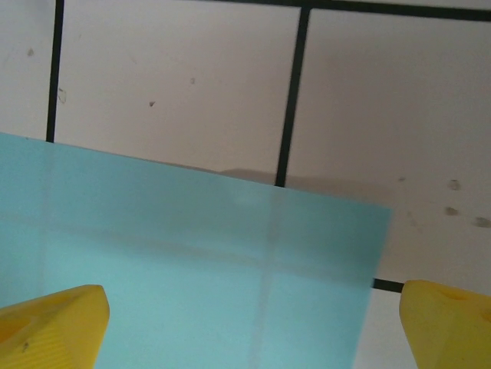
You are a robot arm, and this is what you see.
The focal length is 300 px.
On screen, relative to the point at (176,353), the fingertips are higher.
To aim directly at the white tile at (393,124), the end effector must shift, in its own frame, up.
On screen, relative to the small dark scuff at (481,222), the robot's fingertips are lower.
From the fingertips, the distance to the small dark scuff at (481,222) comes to 3.5 inches.
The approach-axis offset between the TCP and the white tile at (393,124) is 1.6 inches.
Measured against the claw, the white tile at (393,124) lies right.
